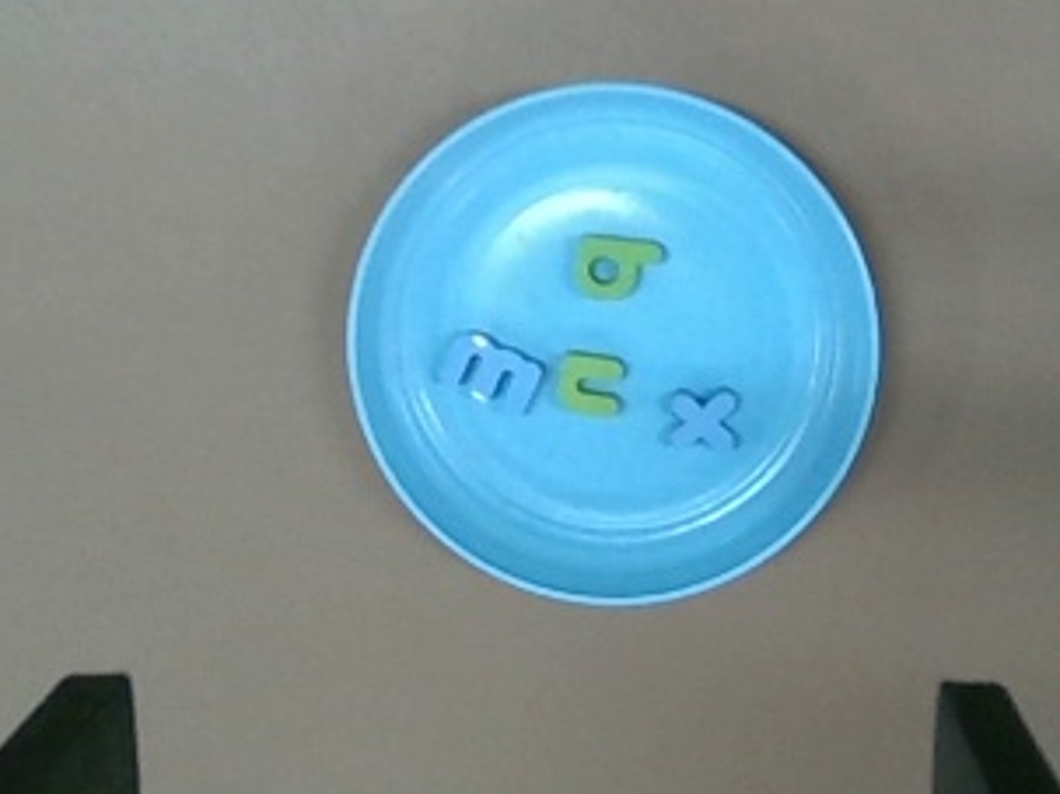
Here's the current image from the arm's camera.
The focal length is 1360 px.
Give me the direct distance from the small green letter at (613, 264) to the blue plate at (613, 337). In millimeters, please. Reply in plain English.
distance from the small green letter at (613, 264) to the blue plate at (613, 337) is roughly 29 millimeters
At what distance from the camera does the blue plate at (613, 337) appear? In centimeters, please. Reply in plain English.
From the viewpoint of this photo, the blue plate at (613, 337) is 53 centimeters away.
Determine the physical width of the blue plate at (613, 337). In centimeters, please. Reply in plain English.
The true width of the blue plate at (613, 337) is 20 centimeters.
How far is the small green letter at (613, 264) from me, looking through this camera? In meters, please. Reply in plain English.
Looking through the camera, the small green letter at (613, 264) is about 0.53 meters away.
